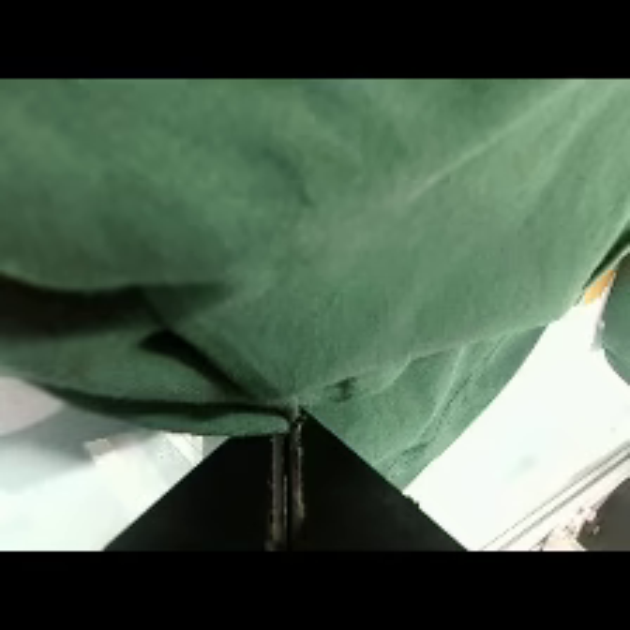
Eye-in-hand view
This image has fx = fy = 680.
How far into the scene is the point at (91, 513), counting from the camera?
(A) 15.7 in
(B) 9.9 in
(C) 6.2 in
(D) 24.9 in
(C)
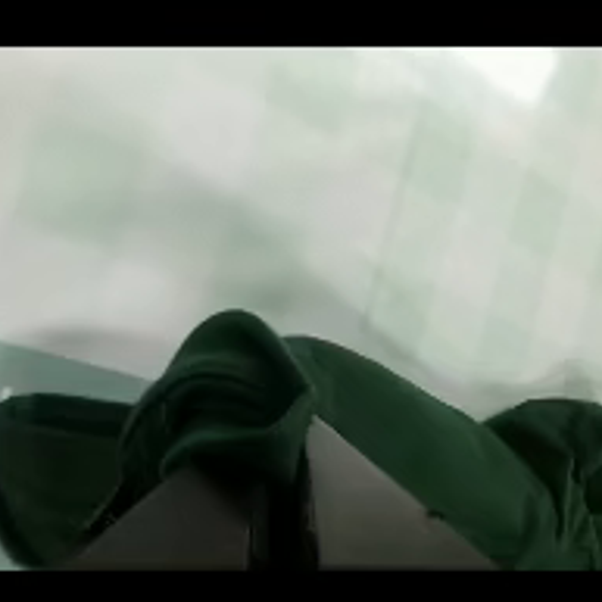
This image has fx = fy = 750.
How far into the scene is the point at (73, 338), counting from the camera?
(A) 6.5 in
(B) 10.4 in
(B)
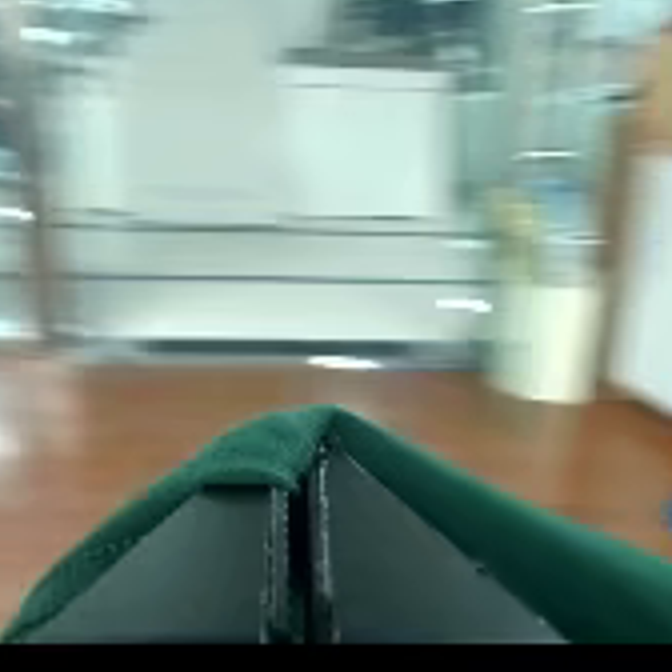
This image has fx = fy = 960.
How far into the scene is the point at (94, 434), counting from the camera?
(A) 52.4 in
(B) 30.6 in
(A)
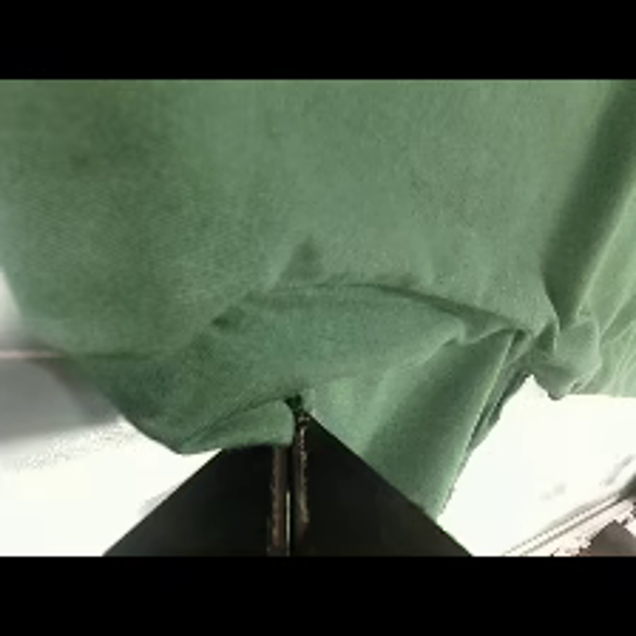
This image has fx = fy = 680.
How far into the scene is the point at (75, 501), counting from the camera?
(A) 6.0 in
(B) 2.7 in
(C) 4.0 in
(A)
